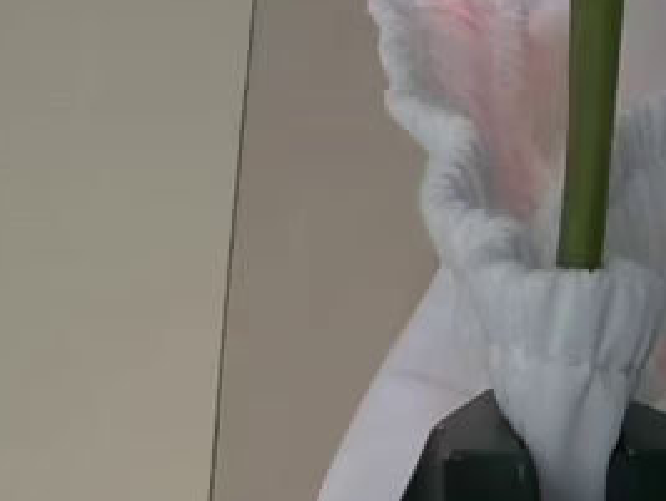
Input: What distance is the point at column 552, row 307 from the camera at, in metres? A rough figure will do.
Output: About 0.08 metres from the camera.
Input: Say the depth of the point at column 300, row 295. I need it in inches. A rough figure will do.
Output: Estimated at 12 inches.
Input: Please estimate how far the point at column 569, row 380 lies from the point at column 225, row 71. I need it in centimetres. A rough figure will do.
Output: About 31 centimetres, straight-line.
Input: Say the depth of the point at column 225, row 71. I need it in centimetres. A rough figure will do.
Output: 37 centimetres or so.
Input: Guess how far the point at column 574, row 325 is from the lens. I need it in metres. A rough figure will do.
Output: Its depth is about 0.07 metres.
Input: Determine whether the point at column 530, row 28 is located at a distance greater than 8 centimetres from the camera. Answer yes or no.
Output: yes
